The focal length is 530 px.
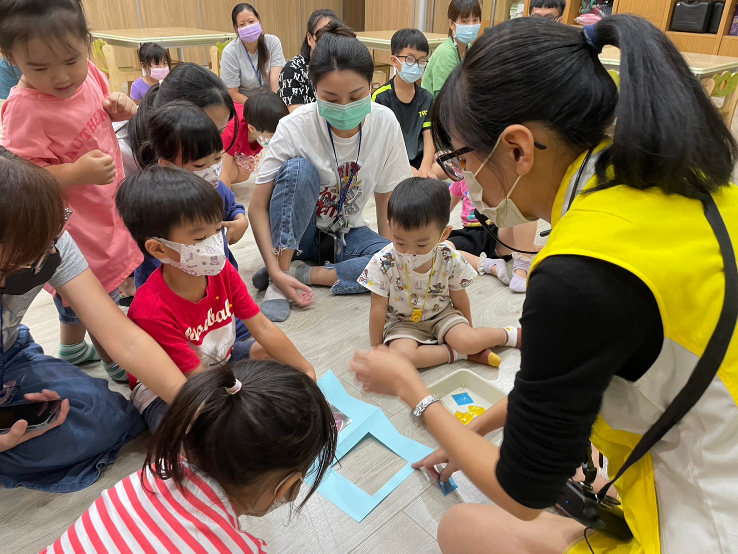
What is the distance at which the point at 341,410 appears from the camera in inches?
56.8

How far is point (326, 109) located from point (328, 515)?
1322mm

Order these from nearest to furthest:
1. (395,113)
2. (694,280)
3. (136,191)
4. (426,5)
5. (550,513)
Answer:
1. (694,280)
2. (550,513)
3. (136,191)
4. (395,113)
5. (426,5)

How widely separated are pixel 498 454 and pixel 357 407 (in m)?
0.71

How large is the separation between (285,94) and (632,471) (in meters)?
2.96

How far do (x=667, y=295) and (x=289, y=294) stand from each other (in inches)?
59.6

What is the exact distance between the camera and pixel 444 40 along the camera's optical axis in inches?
174

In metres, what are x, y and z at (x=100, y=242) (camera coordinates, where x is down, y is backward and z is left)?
(-0.10, -1.59, 0.81)

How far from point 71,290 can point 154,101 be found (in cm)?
86

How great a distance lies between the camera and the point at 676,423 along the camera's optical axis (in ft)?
2.16

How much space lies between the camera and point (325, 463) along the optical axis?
91cm

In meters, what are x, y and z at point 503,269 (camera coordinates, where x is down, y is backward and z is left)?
(-0.03, -2.18, -0.55)

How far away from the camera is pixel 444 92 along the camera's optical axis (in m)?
0.80

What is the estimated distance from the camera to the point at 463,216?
7.95 ft

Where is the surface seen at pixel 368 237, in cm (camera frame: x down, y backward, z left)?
(-17, -222, 0)

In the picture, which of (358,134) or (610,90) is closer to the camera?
(610,90)

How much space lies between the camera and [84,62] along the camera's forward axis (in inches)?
54.7

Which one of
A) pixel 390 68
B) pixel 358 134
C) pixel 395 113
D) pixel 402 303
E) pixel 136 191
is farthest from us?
pixel 390 68

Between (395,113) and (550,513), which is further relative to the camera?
(395,113)

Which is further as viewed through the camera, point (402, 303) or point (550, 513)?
point (402, 303)

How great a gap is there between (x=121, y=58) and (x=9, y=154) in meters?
5.45

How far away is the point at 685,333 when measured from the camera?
0.60 meters

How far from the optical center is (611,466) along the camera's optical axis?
31.0 inches
